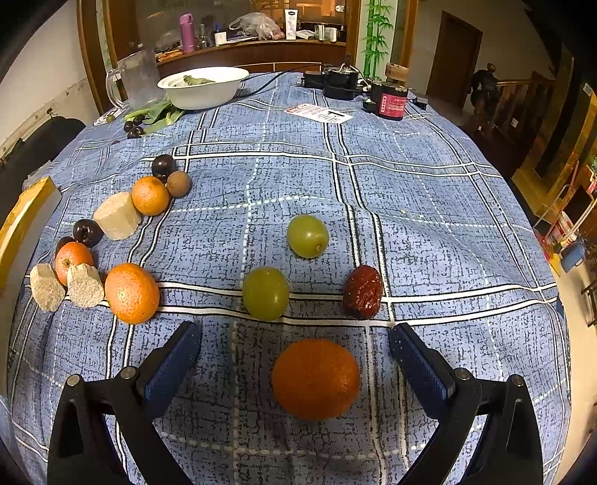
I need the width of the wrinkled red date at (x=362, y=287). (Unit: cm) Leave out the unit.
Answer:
2.0
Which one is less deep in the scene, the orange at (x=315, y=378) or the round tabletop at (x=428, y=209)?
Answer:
orange
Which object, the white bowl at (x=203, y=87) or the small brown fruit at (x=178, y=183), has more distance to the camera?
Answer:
white bowl
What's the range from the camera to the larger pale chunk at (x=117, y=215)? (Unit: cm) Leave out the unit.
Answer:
13.2
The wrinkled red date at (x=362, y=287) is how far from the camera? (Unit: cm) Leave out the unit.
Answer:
11.0
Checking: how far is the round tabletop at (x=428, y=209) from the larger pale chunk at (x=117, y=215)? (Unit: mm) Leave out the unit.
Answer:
249
